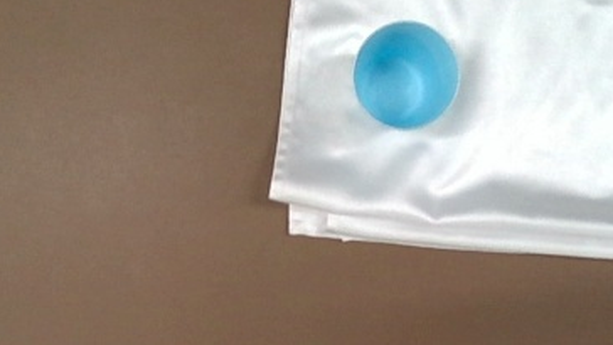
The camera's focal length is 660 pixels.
(1) How wide is the small bright-blue plastic cup at (405,64) where the fingers would close on it? Answer in inches.
Solution: 3.0 in
(2) Tell me the distance from the camera to the small bright-blue plastic cup at (405,64). Answer in inches.
Solution: 19.3 in
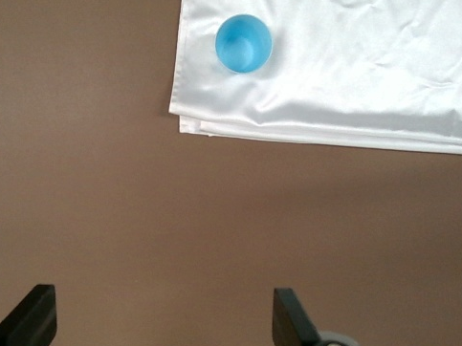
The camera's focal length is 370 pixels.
(3) Tell me the distance from the camera to the small bright-blue plastic cup at (244,41). Answer in inches.
Solution: 20.2 in
